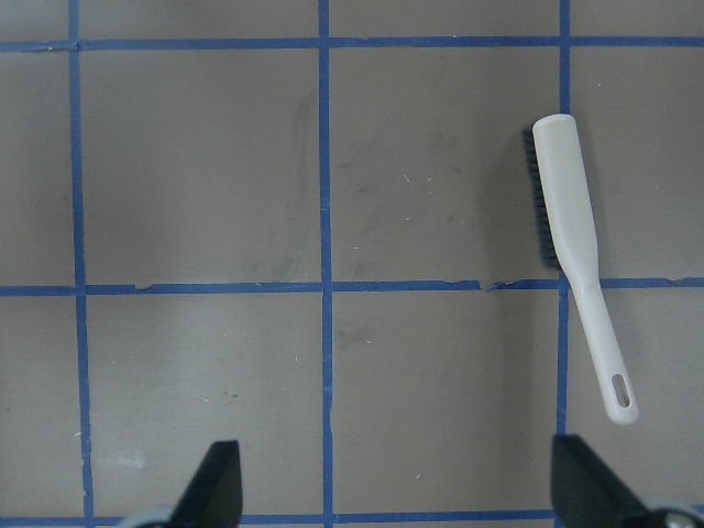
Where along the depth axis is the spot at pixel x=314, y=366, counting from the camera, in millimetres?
512 mm

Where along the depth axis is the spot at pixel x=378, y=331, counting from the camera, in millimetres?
511 mm

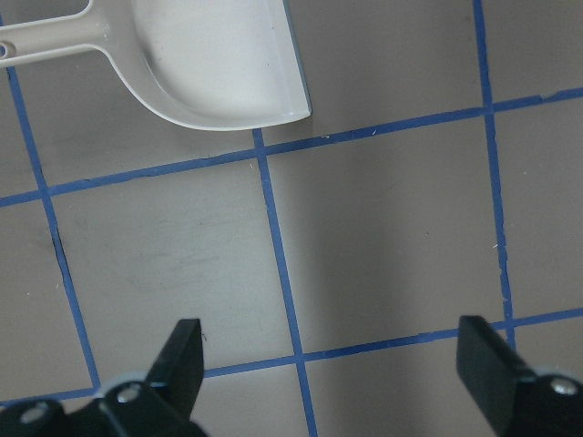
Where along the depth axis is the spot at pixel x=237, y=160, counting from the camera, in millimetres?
450 mm

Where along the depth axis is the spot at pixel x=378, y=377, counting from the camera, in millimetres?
489 mm

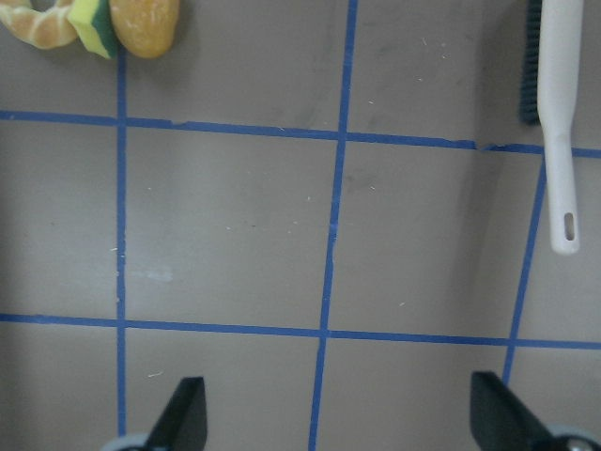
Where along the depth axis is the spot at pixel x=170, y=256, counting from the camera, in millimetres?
510 mm

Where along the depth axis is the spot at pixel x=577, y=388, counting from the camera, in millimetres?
560 mm

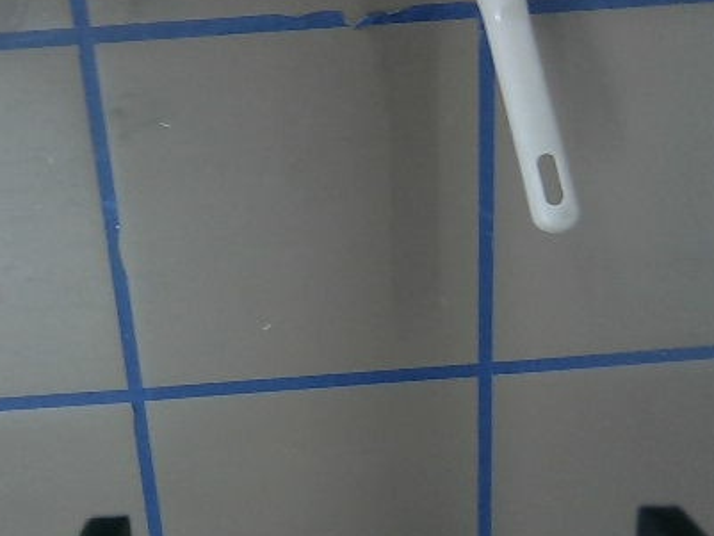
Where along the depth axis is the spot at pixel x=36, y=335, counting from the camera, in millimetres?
536 mm

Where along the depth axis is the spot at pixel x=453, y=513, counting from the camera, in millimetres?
612 mm

